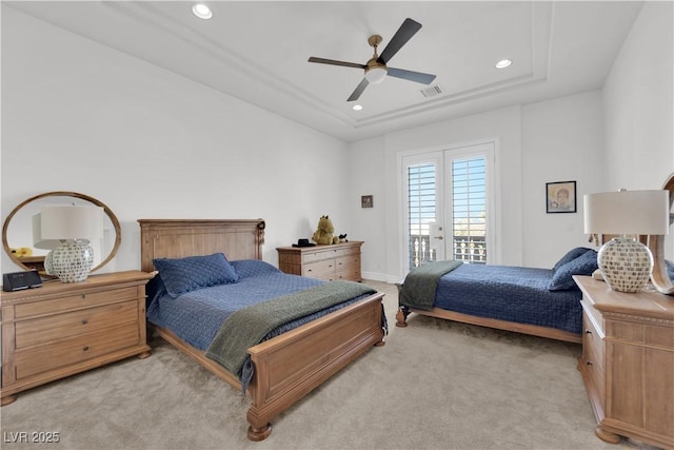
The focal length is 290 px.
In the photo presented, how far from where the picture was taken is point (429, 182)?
4988 millimetres

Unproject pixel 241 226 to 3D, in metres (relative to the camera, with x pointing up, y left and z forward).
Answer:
(-0.01, 1.28, 3.86)

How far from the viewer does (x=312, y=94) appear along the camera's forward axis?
388 centimetres

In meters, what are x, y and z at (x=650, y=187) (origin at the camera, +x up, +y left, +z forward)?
(0.30, -2.46, 2.26)

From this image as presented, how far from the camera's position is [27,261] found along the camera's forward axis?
7.66 feet

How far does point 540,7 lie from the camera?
231cm

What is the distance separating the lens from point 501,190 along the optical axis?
435 centimetres

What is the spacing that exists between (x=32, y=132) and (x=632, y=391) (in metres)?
4.43

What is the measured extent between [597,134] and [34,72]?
19.9ft

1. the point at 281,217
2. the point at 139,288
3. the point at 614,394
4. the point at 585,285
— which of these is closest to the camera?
the point at 614,394

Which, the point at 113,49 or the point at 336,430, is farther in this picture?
the point at 113,49

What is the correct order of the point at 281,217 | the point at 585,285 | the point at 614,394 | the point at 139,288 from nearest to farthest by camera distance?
the point at 614,394 < the point at 585,285 < the point at 139,288 < the point at 281,217

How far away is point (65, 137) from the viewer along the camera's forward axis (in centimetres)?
252

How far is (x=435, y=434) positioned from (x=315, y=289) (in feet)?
4.46

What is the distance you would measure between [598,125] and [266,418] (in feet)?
16.3

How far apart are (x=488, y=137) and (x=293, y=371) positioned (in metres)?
4.33

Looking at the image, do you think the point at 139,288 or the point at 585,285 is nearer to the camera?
the point at 585,285

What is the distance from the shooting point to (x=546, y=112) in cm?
408

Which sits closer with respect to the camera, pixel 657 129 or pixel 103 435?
pixel 103 435

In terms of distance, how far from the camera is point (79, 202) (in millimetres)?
2611

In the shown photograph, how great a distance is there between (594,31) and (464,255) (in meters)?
3.06

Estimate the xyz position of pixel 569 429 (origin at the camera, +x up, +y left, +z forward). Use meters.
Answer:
(-1.17, -1.33, 1.64)

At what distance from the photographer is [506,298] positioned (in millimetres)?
2736
